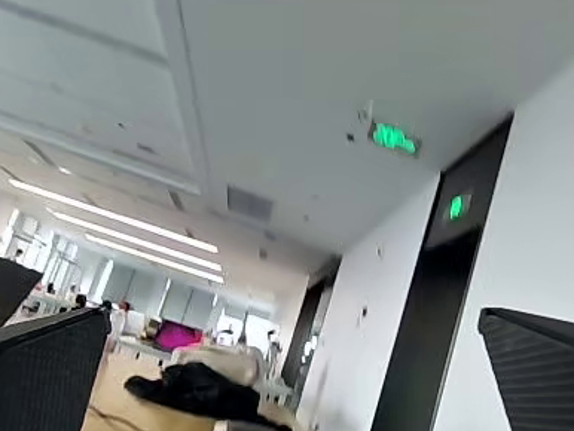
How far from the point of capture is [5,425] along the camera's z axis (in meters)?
0.06

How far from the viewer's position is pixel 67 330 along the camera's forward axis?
82 millimetres

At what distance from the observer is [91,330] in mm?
90

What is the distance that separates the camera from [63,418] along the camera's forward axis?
0.08 m

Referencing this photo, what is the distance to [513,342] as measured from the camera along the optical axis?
8.1cm

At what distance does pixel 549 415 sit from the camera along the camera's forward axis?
0.07 meters
